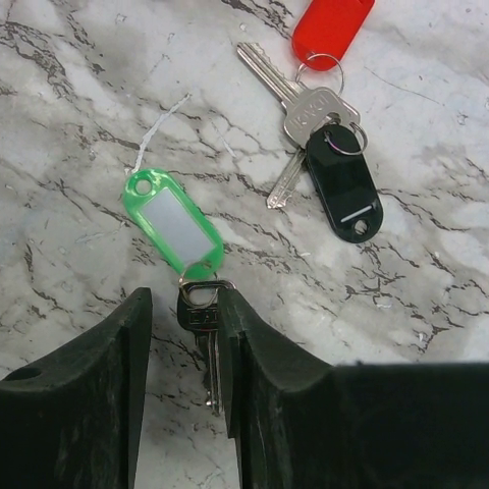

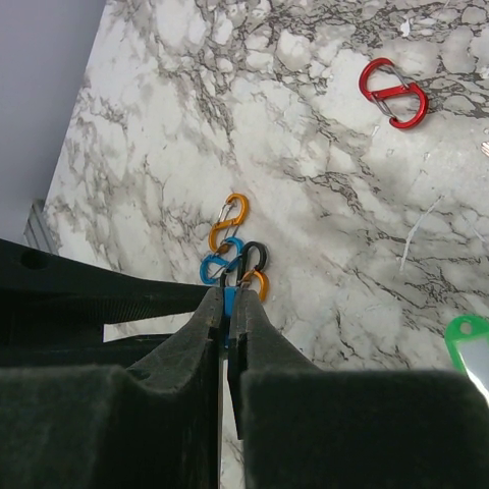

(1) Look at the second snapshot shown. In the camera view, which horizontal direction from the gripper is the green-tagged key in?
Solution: right
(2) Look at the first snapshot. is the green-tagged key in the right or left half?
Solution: left
